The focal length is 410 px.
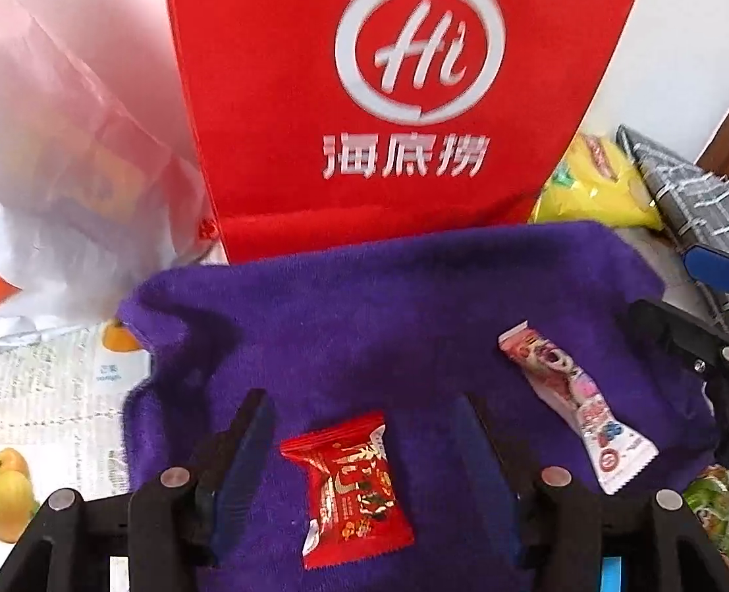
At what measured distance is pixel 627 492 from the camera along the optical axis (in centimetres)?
17.8

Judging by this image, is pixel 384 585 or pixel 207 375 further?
pixel 207 375

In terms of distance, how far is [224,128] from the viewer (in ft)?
0.580

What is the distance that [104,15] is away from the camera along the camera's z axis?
6.69 inches

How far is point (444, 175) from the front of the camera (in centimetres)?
23.0

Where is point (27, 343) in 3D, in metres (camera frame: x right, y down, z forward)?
(-0.240, 0.034, 0.214)

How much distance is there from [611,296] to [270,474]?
0.263 m

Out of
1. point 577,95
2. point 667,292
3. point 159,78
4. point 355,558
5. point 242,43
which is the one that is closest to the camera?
point 242,43

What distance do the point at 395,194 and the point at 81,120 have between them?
18.5cm

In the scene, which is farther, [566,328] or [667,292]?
[667,292]

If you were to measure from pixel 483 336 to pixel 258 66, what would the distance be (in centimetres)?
20.2

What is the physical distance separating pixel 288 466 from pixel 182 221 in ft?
0.556

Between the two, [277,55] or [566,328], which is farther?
[566,328]

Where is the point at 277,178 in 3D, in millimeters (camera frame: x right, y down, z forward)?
(-48, -64, 212)

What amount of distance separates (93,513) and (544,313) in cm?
27.5

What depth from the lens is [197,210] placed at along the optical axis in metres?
0.271

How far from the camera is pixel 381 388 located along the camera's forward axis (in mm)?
228

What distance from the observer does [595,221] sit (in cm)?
28.0

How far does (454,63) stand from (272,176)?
0.368ft

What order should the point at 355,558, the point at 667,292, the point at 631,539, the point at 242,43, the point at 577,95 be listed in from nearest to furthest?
the point at 631,539
the point at 242,43
the point at 355,558
the point at 577,95
the point at 667,292

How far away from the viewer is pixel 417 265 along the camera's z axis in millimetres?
259

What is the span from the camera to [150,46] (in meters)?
0.201

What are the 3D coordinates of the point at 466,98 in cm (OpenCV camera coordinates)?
(5.3, -10.2, 18.8)
